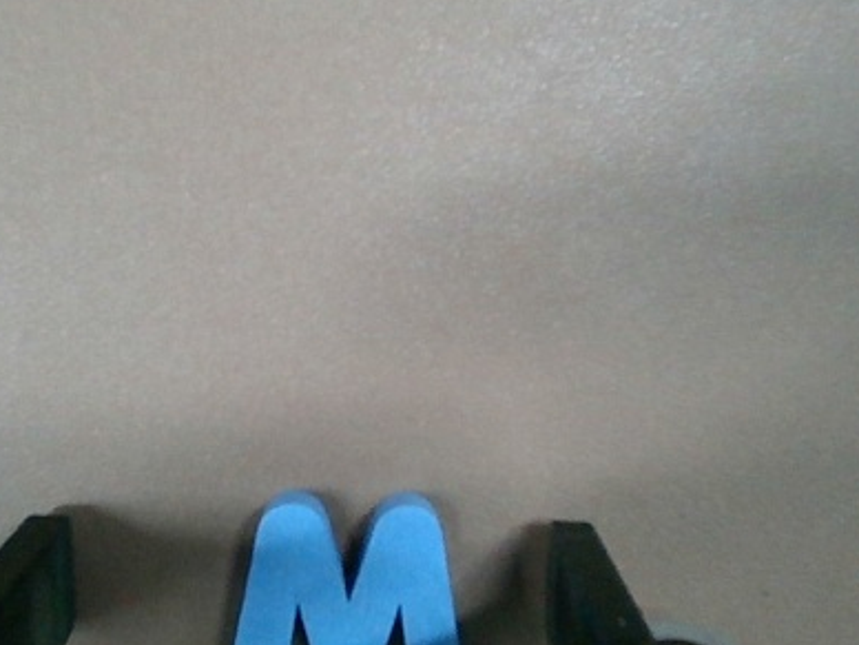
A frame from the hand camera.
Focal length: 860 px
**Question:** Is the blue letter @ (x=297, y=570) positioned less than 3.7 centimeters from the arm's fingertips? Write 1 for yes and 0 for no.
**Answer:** 1

